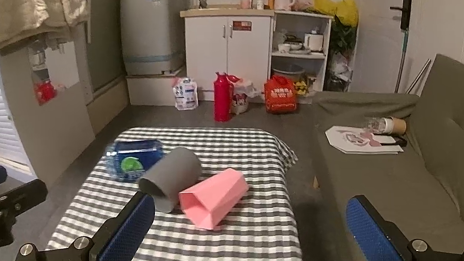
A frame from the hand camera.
**Question:** Ranking the objects by how close they appear to the image's bottom edge, closest first, does the blue bottle at [128, 159] rank above the pink angular cup at [207, 203]?
**Answer:** no

**Question:** If a strip of tape covers one side edge of the picture far enough to hide the pink angular cup at [207, 203] but not the blue bottle at [128, 159], which edge is it on: right or left?
**Answer:** right

**Question:** To touch the blue bottle at [128, 159] and then the pink angular cup at [207, 203], should the gripper travel to the right or left?
**Answer:** right

